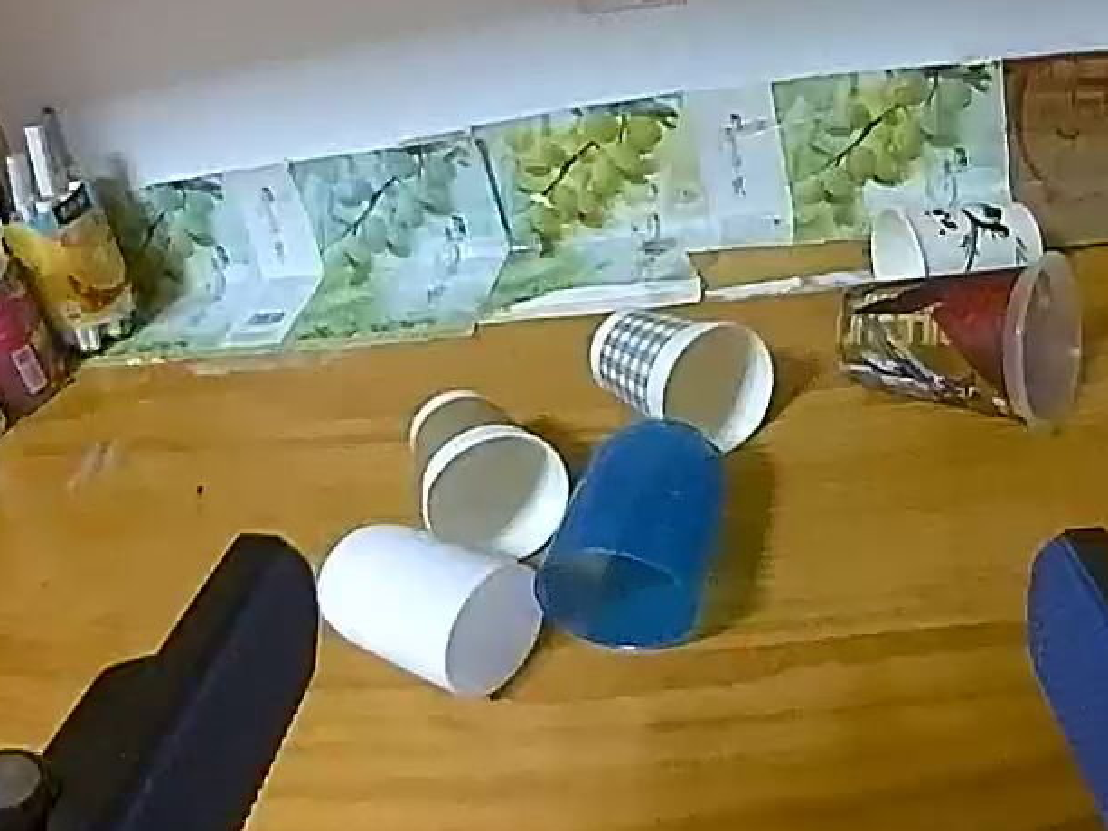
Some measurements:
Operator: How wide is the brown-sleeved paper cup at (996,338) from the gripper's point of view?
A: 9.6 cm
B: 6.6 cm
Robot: B
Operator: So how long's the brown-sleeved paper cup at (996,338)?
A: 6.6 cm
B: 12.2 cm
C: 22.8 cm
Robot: B
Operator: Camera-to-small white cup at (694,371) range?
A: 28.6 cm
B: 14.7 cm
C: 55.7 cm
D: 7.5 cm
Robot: C
